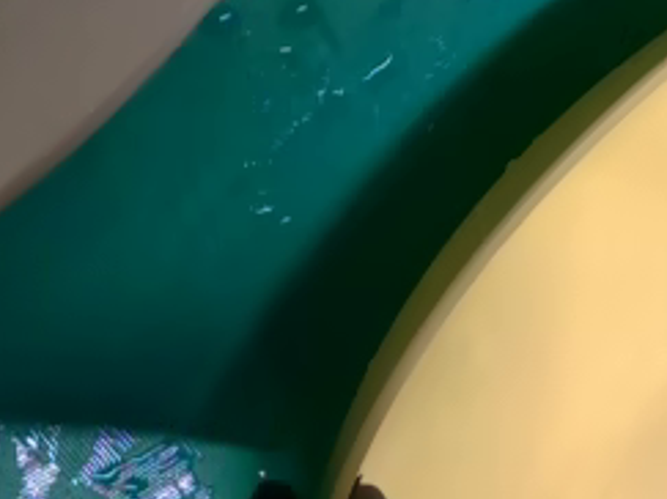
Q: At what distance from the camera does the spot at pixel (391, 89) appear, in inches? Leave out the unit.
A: 3.8
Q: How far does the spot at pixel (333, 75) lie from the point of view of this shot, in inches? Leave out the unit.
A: 3.7
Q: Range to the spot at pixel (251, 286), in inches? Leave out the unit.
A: 3.9
